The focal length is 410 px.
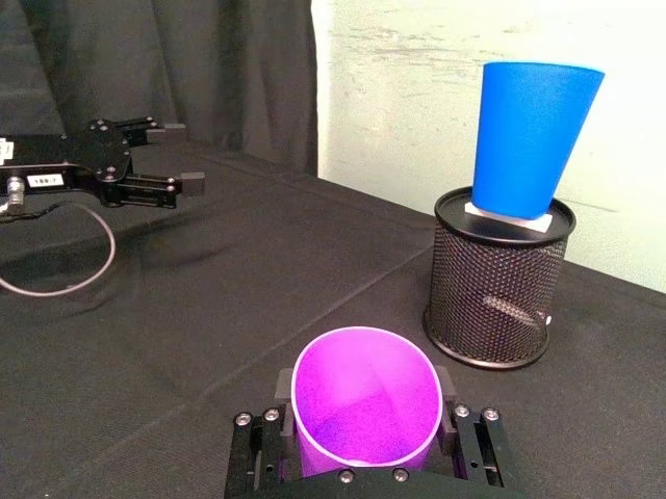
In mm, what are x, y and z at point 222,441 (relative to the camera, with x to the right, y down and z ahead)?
(-60, 105, 224)

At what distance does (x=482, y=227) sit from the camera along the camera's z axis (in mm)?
242

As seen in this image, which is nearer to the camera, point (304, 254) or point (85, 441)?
point (85, 441)

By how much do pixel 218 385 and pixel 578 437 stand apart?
0.699 feet

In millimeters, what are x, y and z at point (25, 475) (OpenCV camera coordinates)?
(-157, 115, 208)

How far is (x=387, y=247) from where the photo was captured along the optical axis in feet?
1.390

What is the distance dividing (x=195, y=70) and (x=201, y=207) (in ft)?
1.279

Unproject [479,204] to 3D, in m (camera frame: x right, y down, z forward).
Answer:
(0.089, -0.028, 0.249)

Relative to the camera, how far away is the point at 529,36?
1.998 ft

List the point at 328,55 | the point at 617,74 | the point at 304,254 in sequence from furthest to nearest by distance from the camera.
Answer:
the point at 328,55 → the point at 617,74 → the point at 304,254

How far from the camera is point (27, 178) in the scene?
0.958ft

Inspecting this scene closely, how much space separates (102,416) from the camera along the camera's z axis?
23.9 cm

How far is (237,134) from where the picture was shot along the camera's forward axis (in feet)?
2.897

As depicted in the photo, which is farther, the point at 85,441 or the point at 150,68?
the point at 150,68

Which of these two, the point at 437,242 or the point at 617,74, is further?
the point at 617,74

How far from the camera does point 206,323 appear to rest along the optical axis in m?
0.315

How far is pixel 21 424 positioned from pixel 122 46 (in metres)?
0.654

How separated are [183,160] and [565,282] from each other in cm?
60.3

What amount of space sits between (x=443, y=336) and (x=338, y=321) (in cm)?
8.0

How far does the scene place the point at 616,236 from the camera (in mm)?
623

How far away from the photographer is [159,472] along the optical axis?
0.208m

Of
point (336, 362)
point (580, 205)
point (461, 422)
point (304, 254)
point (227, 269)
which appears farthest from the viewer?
point (580, 205)

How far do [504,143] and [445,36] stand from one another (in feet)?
1.871
